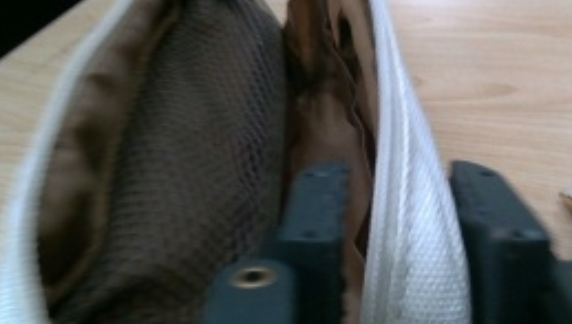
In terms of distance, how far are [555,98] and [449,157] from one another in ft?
0.200

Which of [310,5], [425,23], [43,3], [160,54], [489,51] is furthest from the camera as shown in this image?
[43,3]

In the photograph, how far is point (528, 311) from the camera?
6.7cm

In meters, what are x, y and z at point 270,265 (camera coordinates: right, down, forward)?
(-0.002, 0.016, 0.073)

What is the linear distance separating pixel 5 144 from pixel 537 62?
35.6 cm

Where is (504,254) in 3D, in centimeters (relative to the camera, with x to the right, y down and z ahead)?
(3.2, 1.4, 6.7)

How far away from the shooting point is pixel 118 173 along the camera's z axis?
0.428 ft

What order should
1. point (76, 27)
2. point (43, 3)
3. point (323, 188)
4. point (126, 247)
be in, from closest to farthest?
point (323, 188) < point (126, 247) < point (76, 27) < point (43, 3)

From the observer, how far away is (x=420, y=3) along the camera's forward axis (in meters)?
0.318

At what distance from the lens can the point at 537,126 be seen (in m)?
0.207

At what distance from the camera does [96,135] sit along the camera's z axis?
12.1cm

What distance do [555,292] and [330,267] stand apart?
33mm

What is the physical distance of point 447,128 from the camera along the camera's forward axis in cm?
22.7

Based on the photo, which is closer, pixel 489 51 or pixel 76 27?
pixel 489 51

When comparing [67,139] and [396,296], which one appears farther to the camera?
[67,139]

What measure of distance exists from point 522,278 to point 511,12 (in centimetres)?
25.7

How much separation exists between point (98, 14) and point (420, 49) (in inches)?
13.94

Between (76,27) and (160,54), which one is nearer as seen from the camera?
(160,54)

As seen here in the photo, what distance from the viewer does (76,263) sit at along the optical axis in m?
0.097

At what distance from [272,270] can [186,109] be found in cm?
10.2

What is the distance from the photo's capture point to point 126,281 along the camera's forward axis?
0.323ft

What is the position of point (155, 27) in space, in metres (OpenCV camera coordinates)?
(-0.041, -0.043, 0.163)

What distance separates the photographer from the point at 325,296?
75mm
